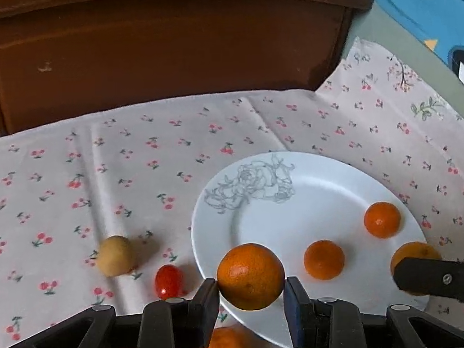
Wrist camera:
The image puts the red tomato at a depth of 0.21 m.
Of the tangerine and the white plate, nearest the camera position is the tangerine.
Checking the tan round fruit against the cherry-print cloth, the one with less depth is the tan round fruit.
